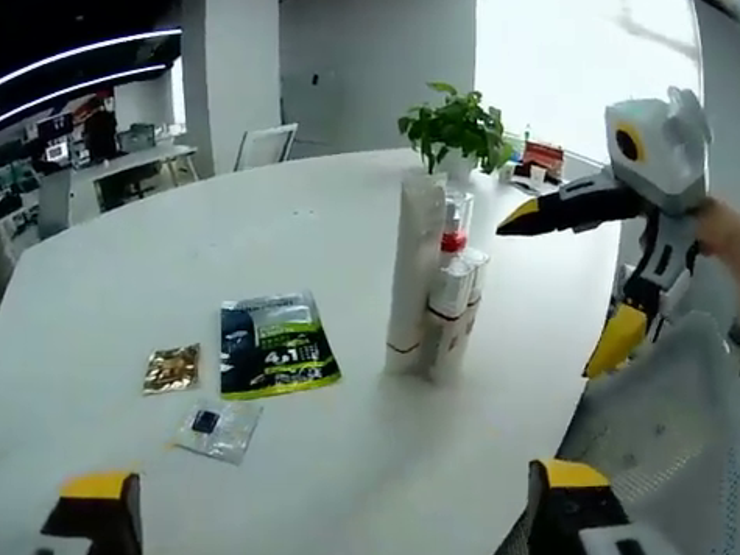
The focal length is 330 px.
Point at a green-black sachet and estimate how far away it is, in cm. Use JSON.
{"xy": [274, 346], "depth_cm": 34.7}
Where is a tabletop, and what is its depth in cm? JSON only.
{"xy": [296, 460], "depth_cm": 24.3}
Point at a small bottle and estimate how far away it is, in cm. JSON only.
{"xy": [441, 337], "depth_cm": 27.0}
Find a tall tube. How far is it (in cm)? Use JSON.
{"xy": [416, 270], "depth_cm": 24.5}
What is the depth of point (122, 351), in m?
0.339
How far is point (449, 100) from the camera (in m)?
0.862
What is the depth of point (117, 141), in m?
2.906
